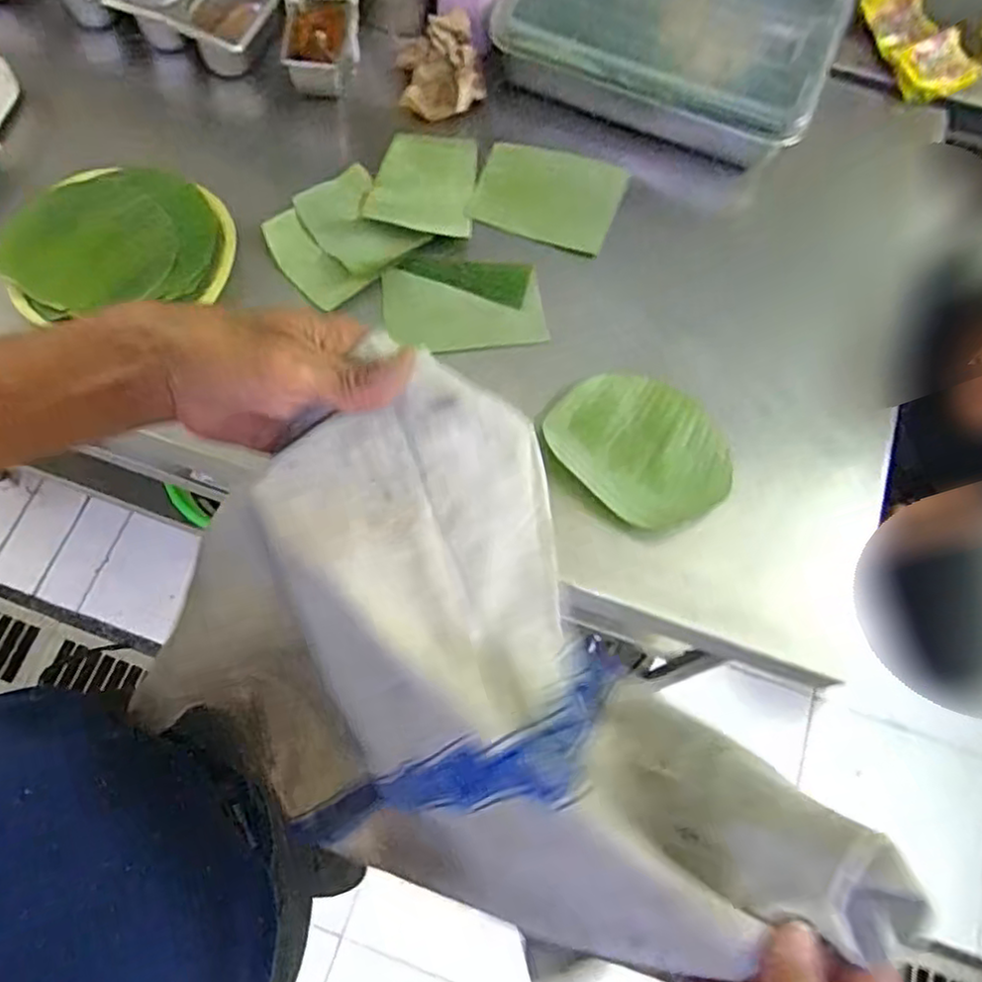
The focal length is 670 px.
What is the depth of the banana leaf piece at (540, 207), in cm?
81.9
